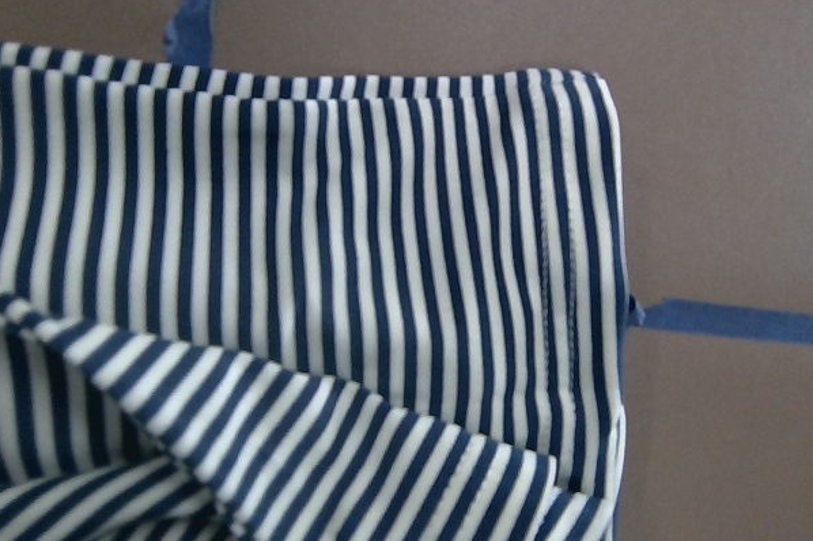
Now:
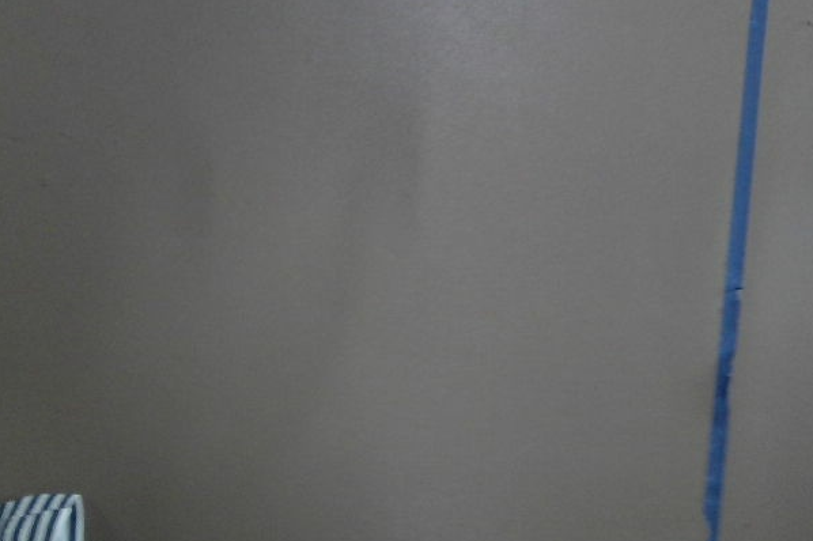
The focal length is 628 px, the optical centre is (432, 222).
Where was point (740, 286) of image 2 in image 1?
out of view
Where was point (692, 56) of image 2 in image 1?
out of view
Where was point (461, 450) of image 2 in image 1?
out of view
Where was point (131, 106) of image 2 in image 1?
out of view
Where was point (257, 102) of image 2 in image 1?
out of view
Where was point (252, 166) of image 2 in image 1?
out of view
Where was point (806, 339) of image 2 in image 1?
out of view
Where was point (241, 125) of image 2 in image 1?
out of view
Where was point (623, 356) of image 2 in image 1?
out of view
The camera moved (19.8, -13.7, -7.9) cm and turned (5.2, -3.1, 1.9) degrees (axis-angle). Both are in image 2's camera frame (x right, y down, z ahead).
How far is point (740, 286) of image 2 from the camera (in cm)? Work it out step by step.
In image 1: out of view, so can't triangulate
Depth: about 33.1 cm
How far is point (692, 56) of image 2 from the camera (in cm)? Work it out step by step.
In image 1: out of view, so can't triangulate
Depth: about 33.2 cm
